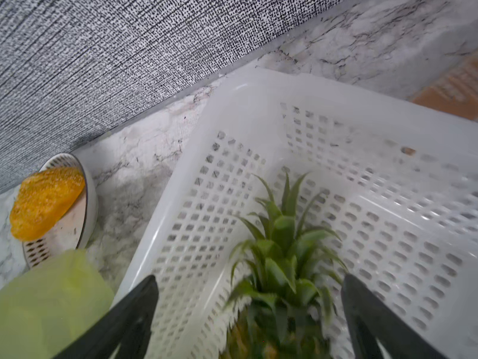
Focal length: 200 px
How far sideways, vertically and forward or back is the white perforated basket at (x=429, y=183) from the tool tip?
To get to the white perforated basket: 11.7 cm right, 2.4 cm up and 5.3 cm forward.

so is the pineapple left of the tool tip or what
no

In the wrist-mounted camera's picture, how far above or below the tool's aim does the pineapple appear?
5.8 cm down.

